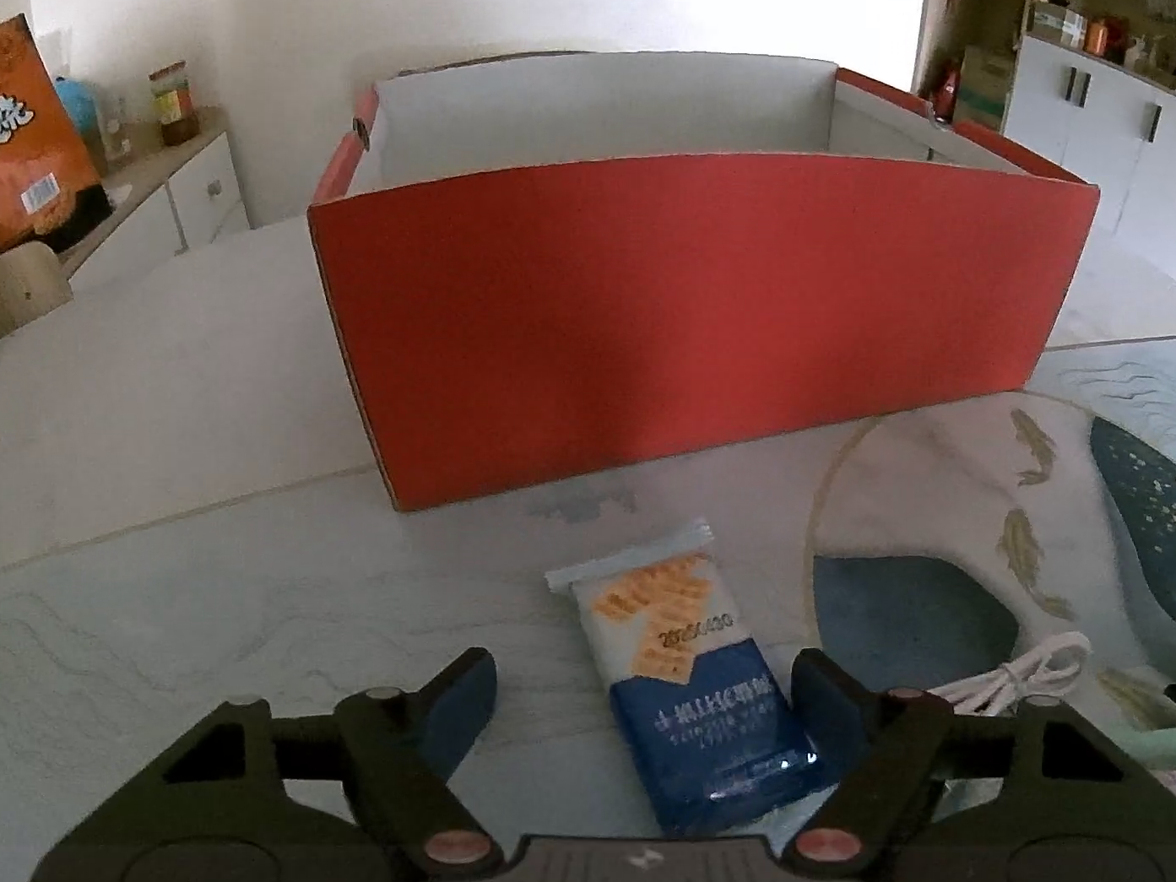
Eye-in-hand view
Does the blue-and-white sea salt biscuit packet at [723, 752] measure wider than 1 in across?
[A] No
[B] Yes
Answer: B
